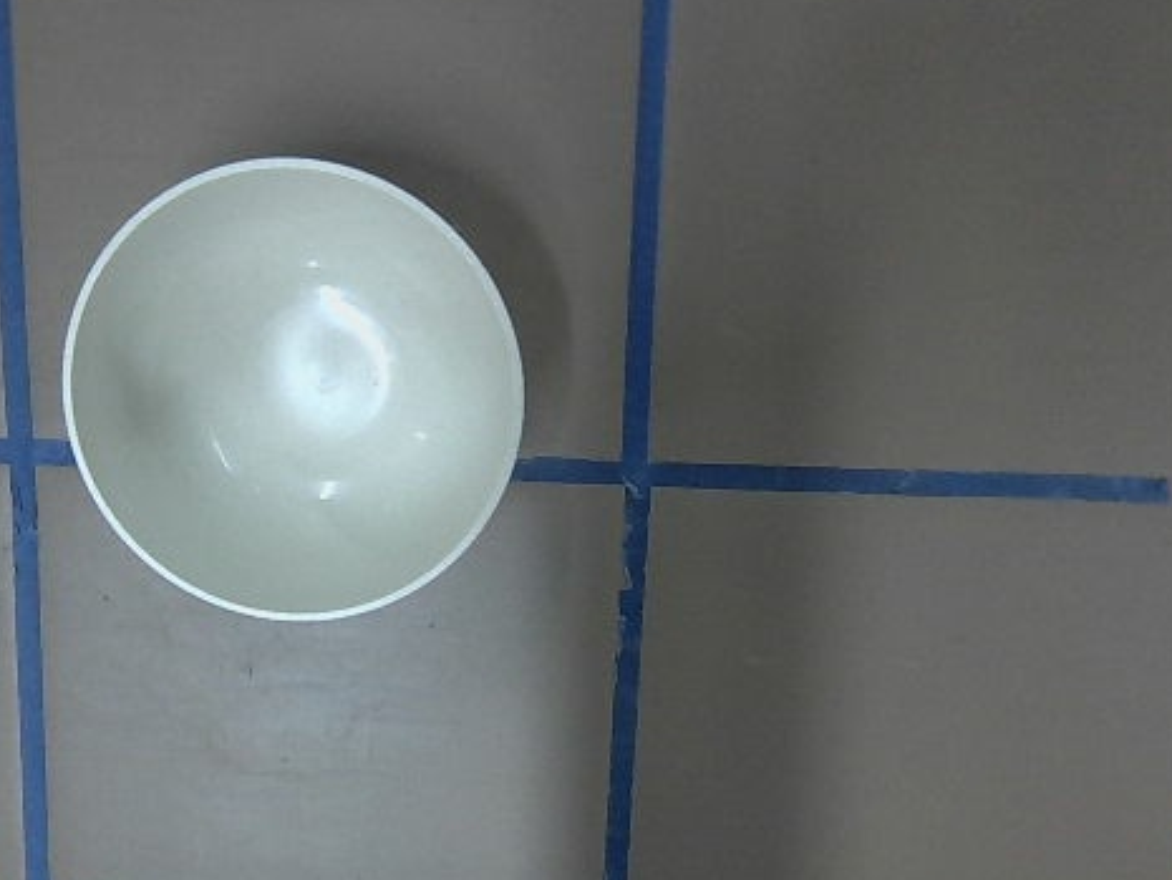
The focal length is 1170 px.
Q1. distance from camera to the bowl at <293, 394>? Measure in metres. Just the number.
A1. 0.450

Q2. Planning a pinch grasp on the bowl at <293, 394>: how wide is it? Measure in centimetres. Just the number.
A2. 15.0

